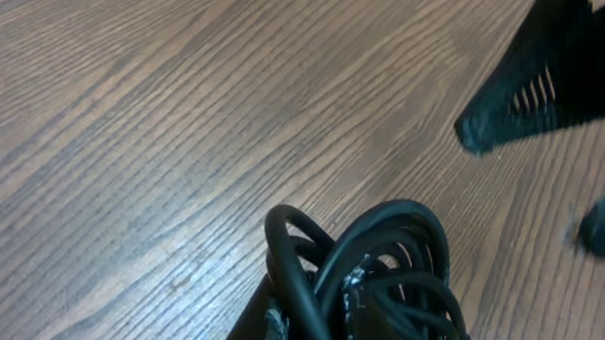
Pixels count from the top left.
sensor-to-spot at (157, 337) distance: 24.5 cm.
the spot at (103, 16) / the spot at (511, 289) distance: 35.9 cm.
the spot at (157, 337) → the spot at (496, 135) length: 20.2 cm.
